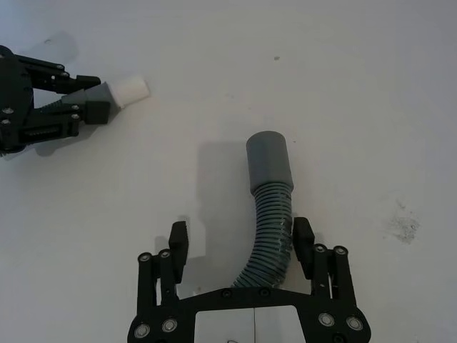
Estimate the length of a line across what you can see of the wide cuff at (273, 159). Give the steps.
Real span ≈ 2.6 cm
Opposite edges: (248, 163), (288, 158)
Span in the image = √((288 - 248)² + (163 - 158)²) = 40 px
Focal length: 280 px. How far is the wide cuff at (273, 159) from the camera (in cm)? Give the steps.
Depth = focal length · real span / span in the image = 280 · 2.6 / 40 = 18.2 cm
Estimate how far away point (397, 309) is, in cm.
16.6
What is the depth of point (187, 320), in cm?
10.3
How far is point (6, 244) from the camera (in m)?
0.21
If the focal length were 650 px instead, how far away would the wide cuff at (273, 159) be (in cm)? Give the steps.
Depth = focal length · real span / span in the image = 650 · 2.6 / 40 = 42.2 cm
